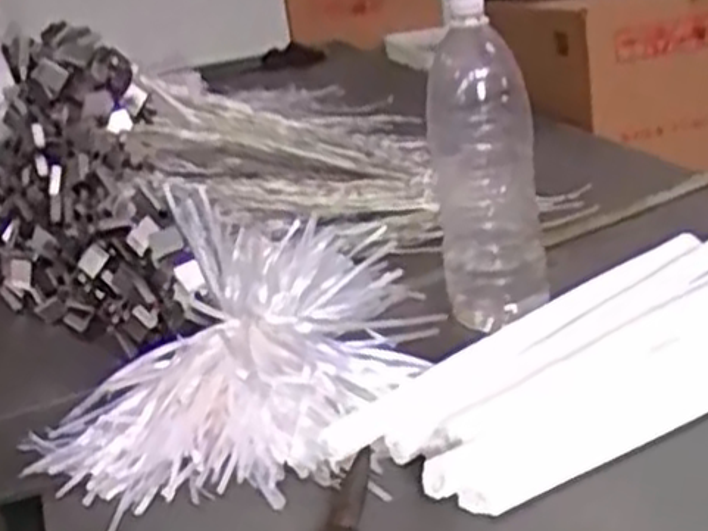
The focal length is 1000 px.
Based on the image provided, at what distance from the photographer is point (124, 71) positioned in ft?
4.228

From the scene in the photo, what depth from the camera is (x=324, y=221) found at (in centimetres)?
123.1

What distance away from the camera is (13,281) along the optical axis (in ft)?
4.048

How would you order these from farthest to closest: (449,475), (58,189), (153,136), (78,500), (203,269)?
(153,136) > (58,189) > (203,269) > (78,500) > (449,475)

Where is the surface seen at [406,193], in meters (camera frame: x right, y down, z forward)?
(0.072, -0.098, 1.354)

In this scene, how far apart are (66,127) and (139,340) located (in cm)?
32.2

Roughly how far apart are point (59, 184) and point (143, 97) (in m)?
0.188

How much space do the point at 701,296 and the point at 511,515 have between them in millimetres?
316

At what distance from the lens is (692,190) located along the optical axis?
1.241 m

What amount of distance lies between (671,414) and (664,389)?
2.5 cm

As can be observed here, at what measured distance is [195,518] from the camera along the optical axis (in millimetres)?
788

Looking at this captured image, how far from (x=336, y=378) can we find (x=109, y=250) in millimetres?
385

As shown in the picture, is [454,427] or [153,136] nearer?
[454,427]

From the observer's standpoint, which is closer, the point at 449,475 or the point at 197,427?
the point at 449,475

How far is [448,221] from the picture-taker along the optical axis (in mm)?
1076

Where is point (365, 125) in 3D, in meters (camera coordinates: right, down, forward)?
(0.023, -0.275, 1.960)

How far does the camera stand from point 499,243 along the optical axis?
98.9 cm

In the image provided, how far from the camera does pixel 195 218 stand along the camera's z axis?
1132 millimetres

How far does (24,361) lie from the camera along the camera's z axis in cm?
133.5

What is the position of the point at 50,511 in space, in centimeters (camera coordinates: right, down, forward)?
(-25.1, 20.4, 84.0)

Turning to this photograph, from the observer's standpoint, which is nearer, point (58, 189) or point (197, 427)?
point (197, 427)

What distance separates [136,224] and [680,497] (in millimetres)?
658

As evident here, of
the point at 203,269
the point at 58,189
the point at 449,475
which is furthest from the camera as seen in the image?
the point at 58,189
